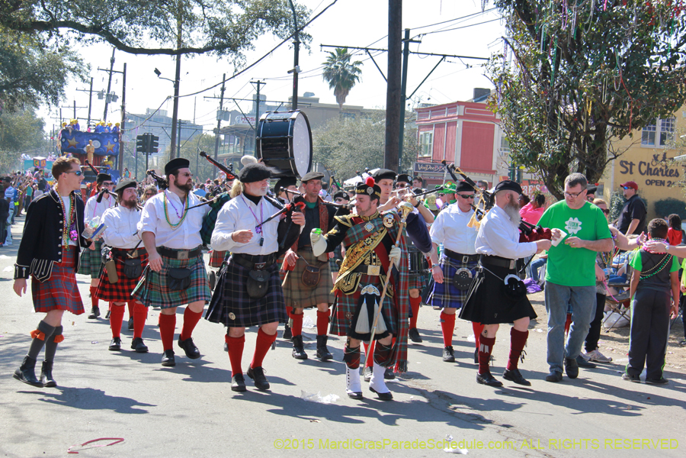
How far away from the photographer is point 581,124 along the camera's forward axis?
9031mm

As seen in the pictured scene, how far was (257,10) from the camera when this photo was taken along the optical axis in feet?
41.1

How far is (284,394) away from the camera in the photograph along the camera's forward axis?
5.27 m

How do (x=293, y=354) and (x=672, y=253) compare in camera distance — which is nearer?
(x=672, y=253)

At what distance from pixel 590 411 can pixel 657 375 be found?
4.85 feet

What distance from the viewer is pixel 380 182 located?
18.5 ft

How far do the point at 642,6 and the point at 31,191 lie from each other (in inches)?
996

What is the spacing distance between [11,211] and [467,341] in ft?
55.1

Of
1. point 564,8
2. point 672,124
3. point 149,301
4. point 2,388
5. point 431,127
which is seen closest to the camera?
point 2,388

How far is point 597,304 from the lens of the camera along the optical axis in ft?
23.8

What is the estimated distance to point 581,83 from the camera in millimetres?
8406

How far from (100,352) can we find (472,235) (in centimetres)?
424

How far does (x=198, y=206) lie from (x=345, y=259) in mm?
1788

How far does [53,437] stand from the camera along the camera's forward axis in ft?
13.1

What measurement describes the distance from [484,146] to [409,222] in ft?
121

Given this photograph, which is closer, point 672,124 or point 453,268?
point 453,268

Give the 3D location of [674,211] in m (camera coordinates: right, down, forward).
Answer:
(15.14, -0.82, 28.30)

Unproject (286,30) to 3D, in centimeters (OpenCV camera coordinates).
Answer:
(-135, -477, 1496)

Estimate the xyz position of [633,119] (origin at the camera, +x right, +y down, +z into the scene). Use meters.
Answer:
(3.99, -1.51, 8.54)

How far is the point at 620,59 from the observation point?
818 centimetres

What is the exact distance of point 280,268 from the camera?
7.52 m

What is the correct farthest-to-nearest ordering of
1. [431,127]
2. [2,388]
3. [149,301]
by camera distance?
[431,127] → [149,301] → [2,388]
